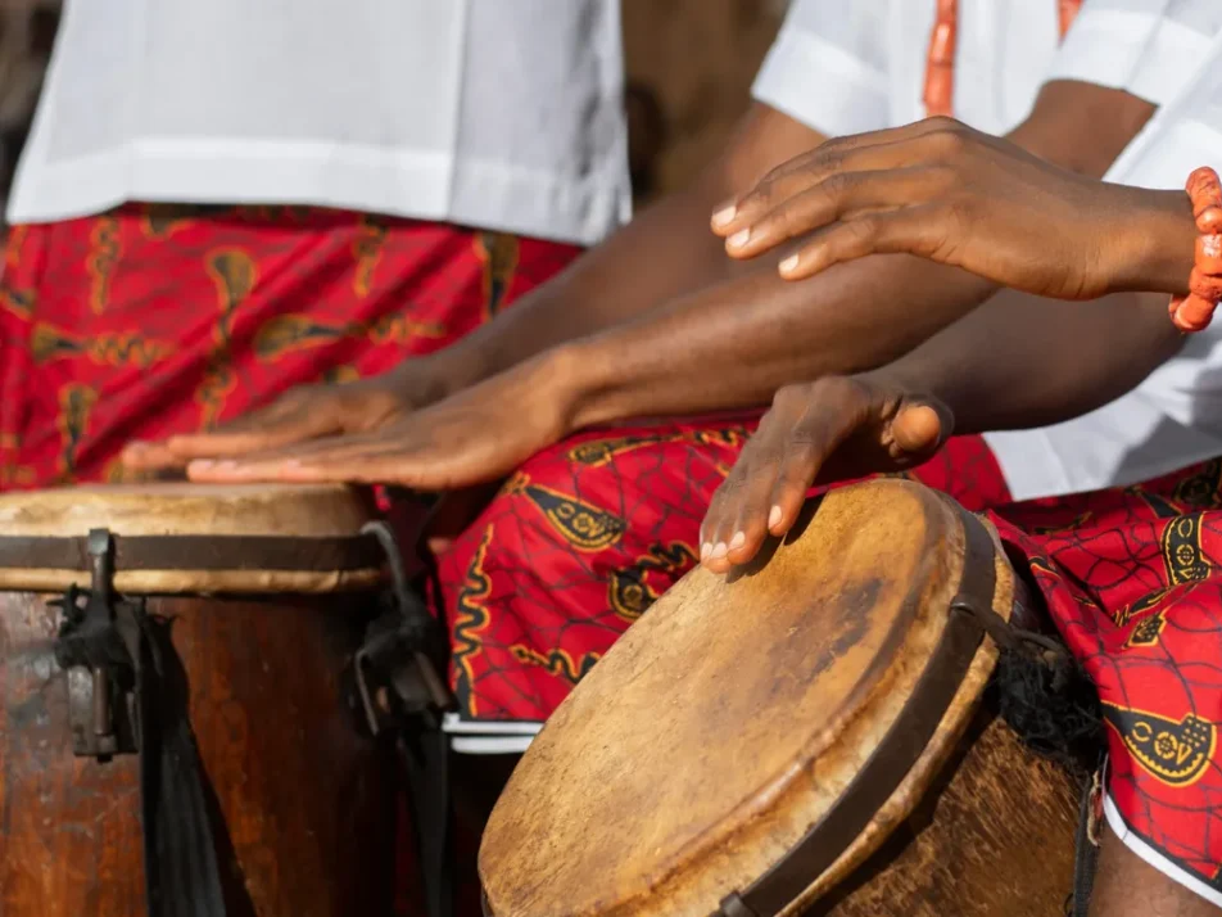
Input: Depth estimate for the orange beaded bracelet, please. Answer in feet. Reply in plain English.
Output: From where the picture was taken, the orange beaded bracelet is about 4.0 ft away.
